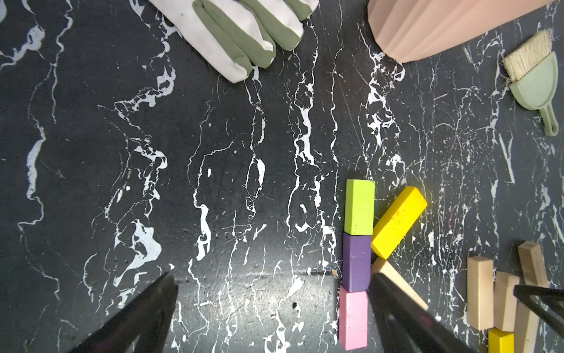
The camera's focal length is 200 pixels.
Is the gripper's aim off the purple block near (357, 249) by no more than 50 millimeters? Return a boolean. False
Is the gripper's aim off the green block near (361, 189) by no more than 44 millimeters? Return a boolean. False
Which side of the fingers is the yellow block near (392, 227) on, and how far over (millimetres)? Roughly is fine. Positive means left. -143
What's the horizontal offset of the numbered tan block near (480, 265) from the tool tip in this view (millimetres)? Roughly is fine. Count left as positive. -288
